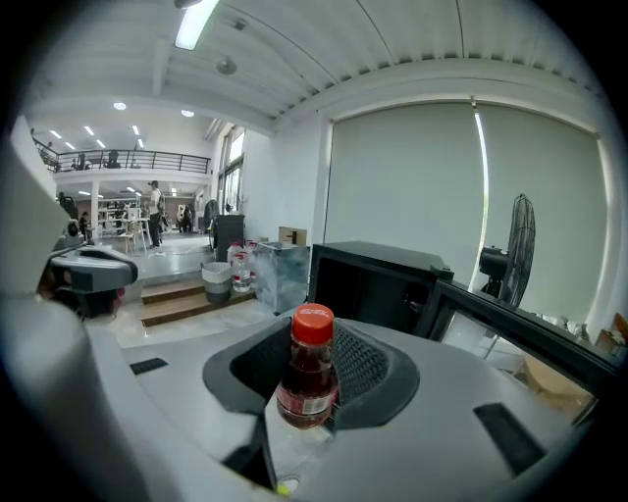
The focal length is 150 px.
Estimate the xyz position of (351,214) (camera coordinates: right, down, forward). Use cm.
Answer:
(44.8, -40.9, 172.8)

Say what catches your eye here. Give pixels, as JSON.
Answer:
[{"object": "soda bottle", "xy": [308, 377]}]

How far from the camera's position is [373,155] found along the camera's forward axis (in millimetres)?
1453

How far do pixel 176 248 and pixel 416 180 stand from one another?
4629 millimetres

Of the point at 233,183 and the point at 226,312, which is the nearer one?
the point at 226,312

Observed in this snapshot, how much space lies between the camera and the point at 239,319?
4.822 feet

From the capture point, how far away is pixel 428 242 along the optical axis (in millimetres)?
1208

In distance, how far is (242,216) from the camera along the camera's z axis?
2503mm

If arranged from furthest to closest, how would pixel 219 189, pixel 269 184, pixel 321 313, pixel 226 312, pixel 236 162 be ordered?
pixel 219 189
pixel 236 162
pixel 269 184
pixel 226 312
pixel 321 313

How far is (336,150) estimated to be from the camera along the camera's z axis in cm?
175.4

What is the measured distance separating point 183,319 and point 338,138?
289.9cm

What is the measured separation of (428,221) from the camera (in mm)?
1189

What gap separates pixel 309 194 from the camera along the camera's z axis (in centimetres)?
183.9

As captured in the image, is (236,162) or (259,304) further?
(236,162)

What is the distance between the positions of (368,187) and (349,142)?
67.4cm

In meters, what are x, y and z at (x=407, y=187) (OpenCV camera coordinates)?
(0.928, -0.603, 1.277)

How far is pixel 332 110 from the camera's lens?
150.4 cm

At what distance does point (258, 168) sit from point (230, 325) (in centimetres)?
269.8
